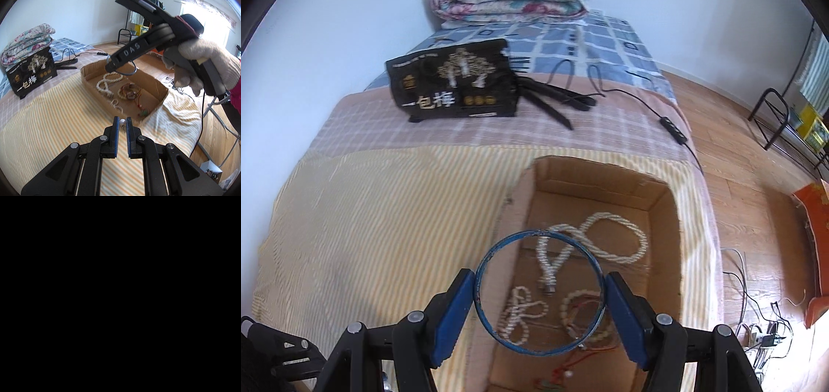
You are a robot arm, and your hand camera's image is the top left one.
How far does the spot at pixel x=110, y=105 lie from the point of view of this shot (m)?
0.212 metres
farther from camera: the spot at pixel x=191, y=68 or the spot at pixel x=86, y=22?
The spot at pixel x=86, y=22
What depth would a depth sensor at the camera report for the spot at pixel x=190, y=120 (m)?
0.262 metres
